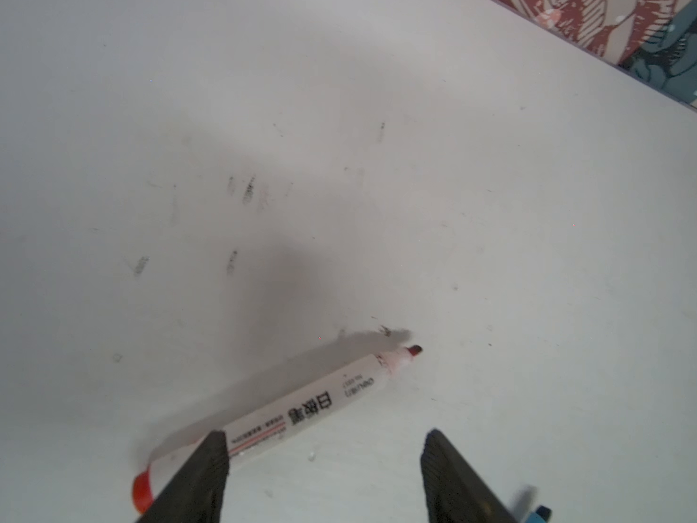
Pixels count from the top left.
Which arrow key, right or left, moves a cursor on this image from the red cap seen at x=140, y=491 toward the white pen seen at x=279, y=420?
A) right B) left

A)

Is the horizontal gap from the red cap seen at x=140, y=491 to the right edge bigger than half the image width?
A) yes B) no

A)

